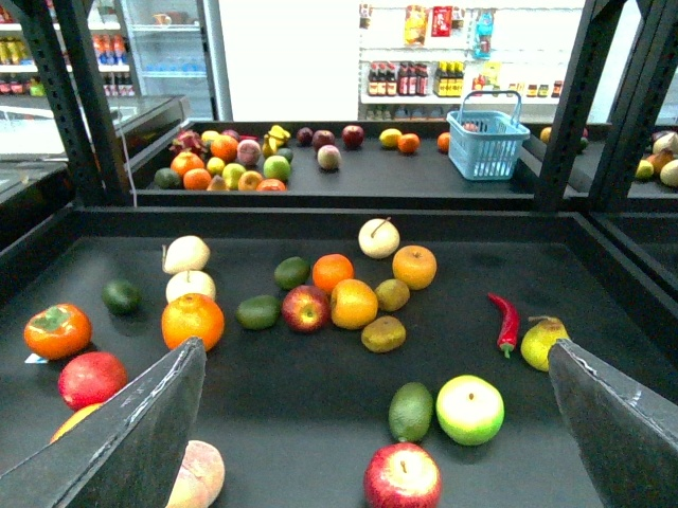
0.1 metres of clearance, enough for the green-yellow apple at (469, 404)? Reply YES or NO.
YES
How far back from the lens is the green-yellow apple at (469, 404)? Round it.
0.52 metres or so.
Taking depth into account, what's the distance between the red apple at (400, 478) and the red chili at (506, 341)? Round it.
Around 0.33 metres.
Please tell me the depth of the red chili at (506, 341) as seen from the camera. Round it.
0.67 metres or so.
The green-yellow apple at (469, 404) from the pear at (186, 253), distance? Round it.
Roughly 0.59 metres in a straight line.
